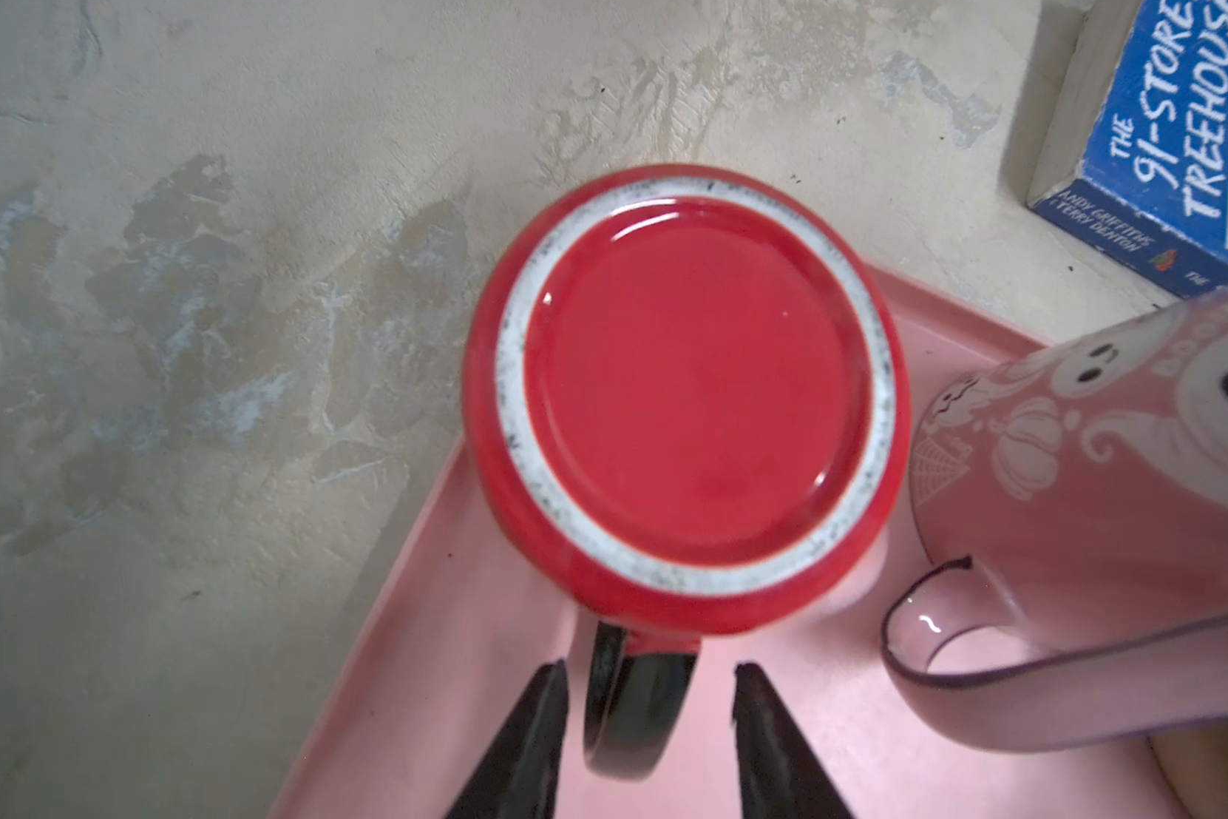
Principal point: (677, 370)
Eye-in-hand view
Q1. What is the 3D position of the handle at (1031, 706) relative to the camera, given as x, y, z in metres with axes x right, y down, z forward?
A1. 0.077, 0.065, 0.100

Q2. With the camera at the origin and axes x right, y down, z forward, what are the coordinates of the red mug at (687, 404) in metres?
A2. 0.006, 0.007, 0.085

